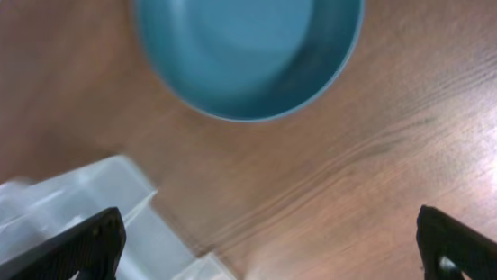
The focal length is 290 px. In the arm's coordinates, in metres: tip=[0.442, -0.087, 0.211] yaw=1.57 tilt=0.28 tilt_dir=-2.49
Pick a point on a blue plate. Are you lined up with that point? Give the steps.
Blue plate: at (249, 19)
Where the gripper would land: (301, 108)
Gap right in the image ≈ -0.055 m
Gap up in the image ≈ 0.090 m
Image right, in the arm's axes = (cos(yaw), sin(yaw)) = (cos(1.57), sin(1.57)) = (0.001, 1.000)
Image up, in the arm's axes = (-sin(yaw), cos(yaw)) = (-1.000, 0.001)
Move = gap right × image right + gap up × image up = -0.055 × (0.001, 1.000) + 0.090 × (-1.000, 0.001) = (-0.090, -0.055) m
Target = tip + move = (0.442, -0.087) + (-0.090, -0.055) = (0.352, -0.142) m
Distance to move = √((-0.090)² + (-0.055)²) = 0.105 m
Lined up (within 0.02 m)? 0.105 ≥ 0.02, so no
